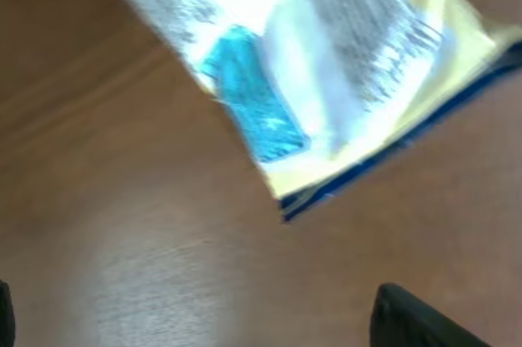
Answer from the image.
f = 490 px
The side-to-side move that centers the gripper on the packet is 4.6 centimeters right.
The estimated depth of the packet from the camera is 17.8 centimeters.
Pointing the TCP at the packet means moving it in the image up.
